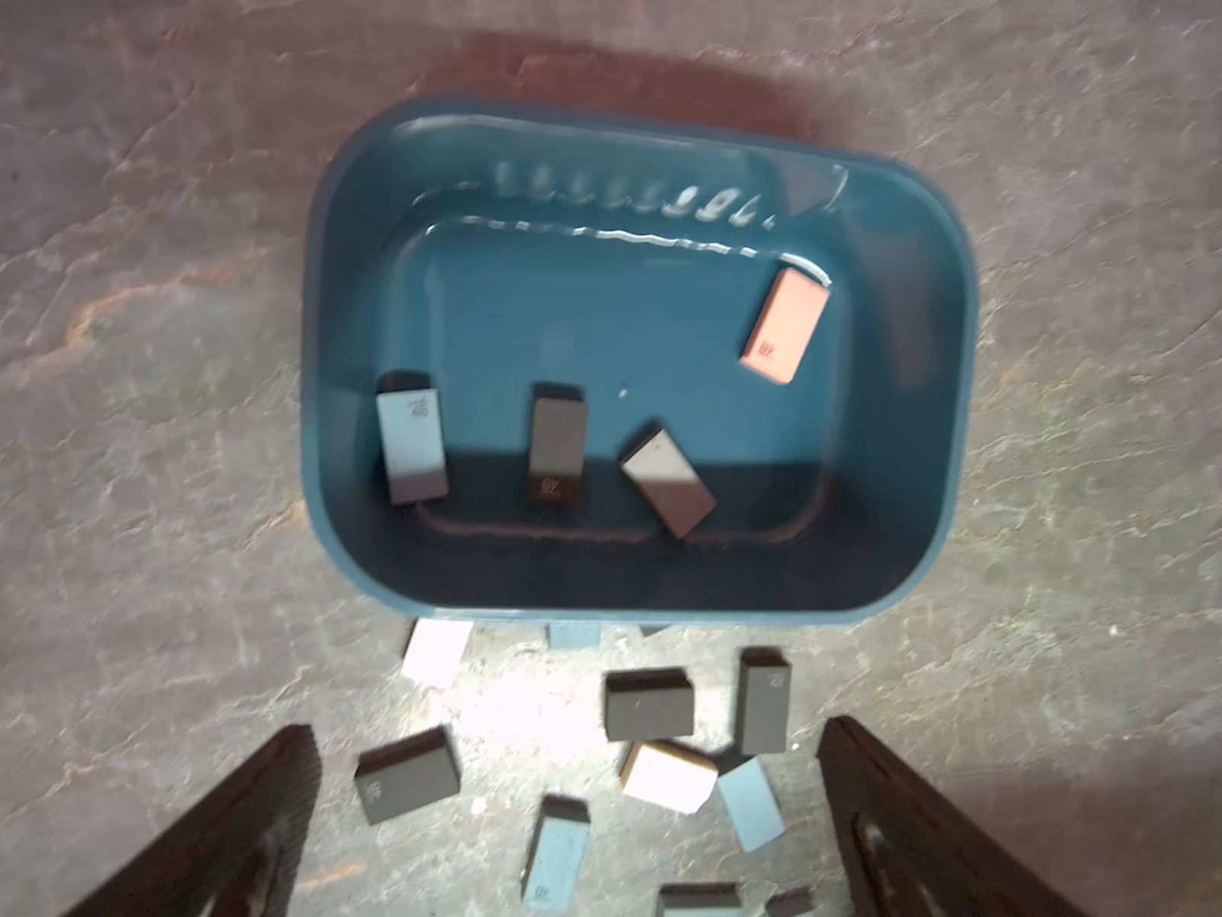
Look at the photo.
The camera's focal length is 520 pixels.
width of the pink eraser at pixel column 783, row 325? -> 2.7 cm.
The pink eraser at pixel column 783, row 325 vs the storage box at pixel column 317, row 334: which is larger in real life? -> The storage box.
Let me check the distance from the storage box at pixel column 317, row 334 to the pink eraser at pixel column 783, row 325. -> 19.9 cm.
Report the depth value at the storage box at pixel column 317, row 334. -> 16.6 cm.
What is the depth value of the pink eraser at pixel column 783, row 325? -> 24.2 cm.
